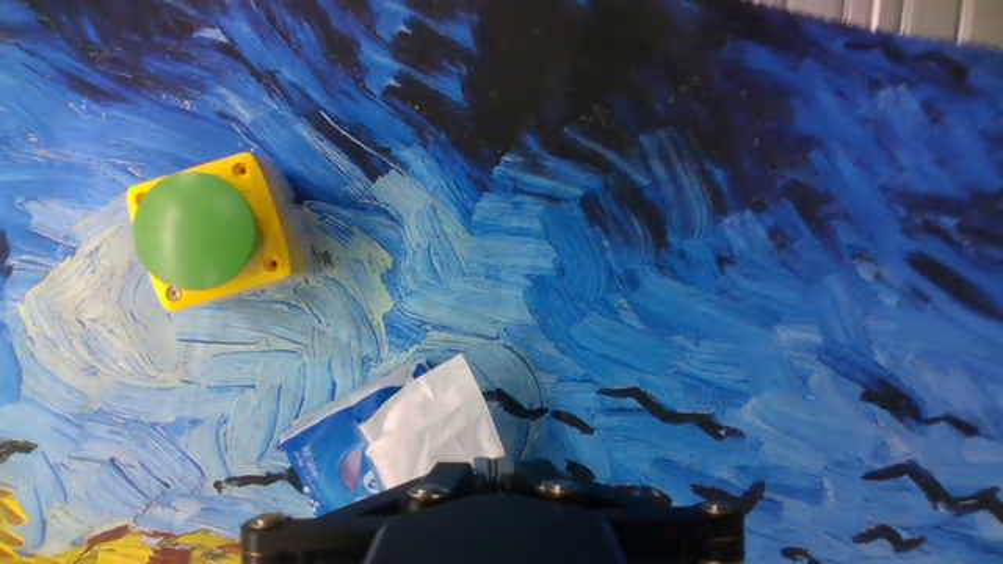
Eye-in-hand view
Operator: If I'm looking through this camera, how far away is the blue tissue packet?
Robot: 15.4 inches
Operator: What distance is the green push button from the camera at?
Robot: 13.7 inches
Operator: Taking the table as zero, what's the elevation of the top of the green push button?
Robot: 3.4 inches
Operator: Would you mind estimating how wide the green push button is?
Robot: 2.3 inches
